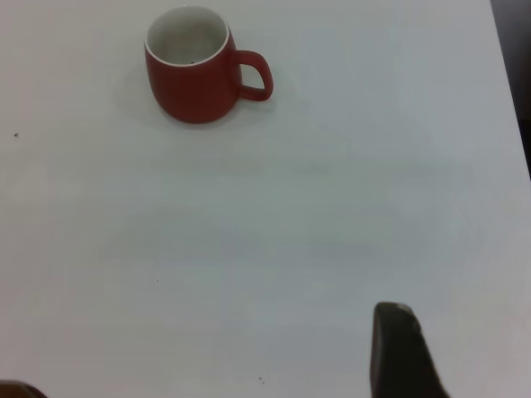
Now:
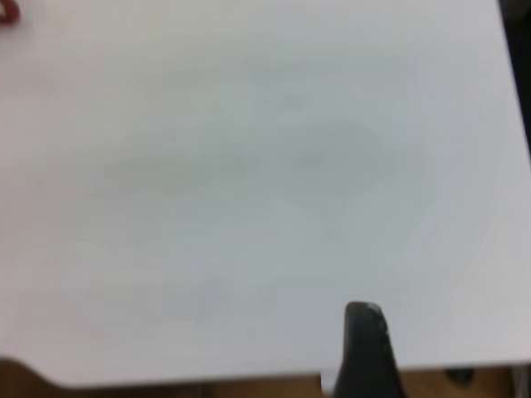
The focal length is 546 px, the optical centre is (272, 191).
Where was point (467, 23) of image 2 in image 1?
[484, 108]
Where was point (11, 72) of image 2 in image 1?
[61, 123]
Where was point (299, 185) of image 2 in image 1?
[318, 243]
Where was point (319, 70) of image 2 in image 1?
[344, 140]
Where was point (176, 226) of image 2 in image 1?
[198, 273]
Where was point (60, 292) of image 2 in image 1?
[81, 327]
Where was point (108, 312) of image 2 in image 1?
[124, 350]
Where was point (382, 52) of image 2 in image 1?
[403, 128]
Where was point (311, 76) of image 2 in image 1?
[336, 145]
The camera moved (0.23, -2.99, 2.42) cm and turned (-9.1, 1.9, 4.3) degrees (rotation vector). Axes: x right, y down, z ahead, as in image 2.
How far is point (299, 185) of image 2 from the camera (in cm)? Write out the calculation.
Match in image 1: (318, 243)
Lens distortion: small
Without the rotation = (318, 243) rotated by (9.1, -1.9, -4.3) degrees = (300, 153)
Disparity in y = 153 - 185 = -32 px
Pixels from centre = 153 - 191 = -38 px
Depth = (focal length * move down - pixels from centre * move ahead) / disparity = (546 * (-2.99) - (-38) * 2.42) / (-32) = (-1632.54 - (-91.96)) / (-32) = -1540.58 / (-32) = 48.1 cm
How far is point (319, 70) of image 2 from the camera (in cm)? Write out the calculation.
Match in image 1: (344, 140)
Lens distortion: small
Without the rotation = (344, 140) rotated by (9.1, -1.9, -4.3) degrees = (320, 46)
Disparity in y = 46 - 70 = -24 px
Pixels from centre = 46 - 191 = -145 px
Depth = (focal length * move down - pixels from centre * move ahead) / disparity = (546 * (-2.99) - (-145) * 2.42) / (-24) = (-1632.54 - (-350.9)) / (-24) = -1281.64 / (-24) = 53.4 cm
